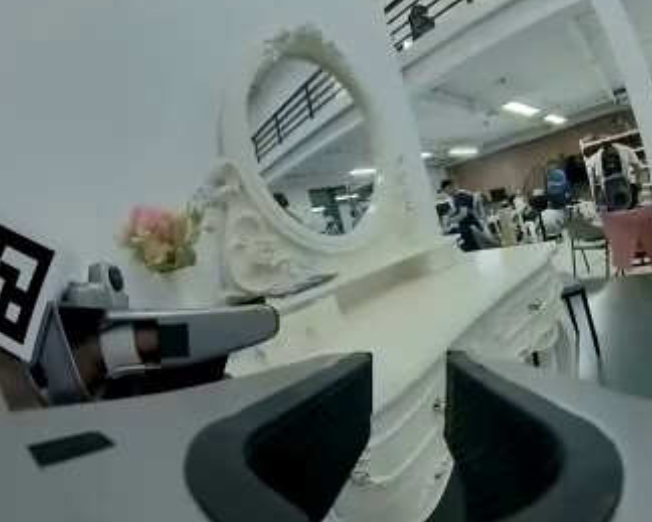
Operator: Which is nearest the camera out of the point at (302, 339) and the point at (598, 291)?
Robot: The nearer one is the point at (302, 339).
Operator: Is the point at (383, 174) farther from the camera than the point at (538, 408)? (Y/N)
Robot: Y
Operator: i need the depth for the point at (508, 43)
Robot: It's roughly 2068 mm from the lens.
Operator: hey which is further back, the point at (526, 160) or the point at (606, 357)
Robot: Probably the point at (526, 160).
